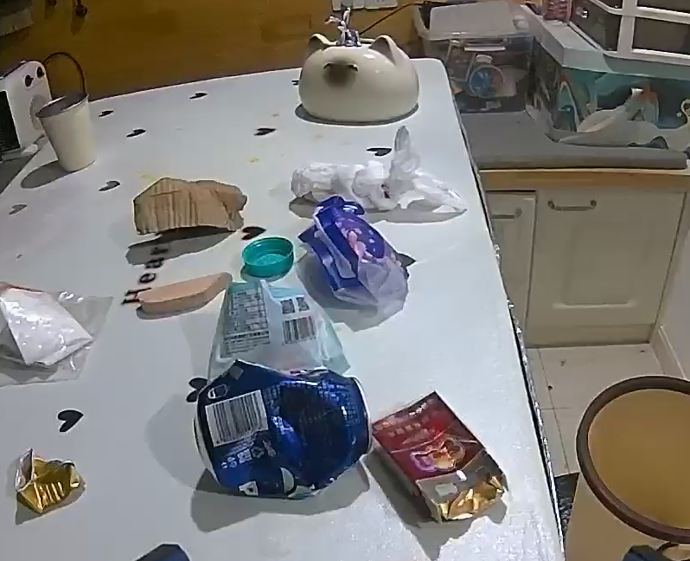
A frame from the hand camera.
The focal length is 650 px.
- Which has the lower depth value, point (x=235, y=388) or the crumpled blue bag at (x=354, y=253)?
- Point (x=235, y=388)
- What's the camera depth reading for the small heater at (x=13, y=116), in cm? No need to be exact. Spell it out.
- One hundred fifty-six centimetres
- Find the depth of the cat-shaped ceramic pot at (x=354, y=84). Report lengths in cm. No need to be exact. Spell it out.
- Eighty-seven centimetres
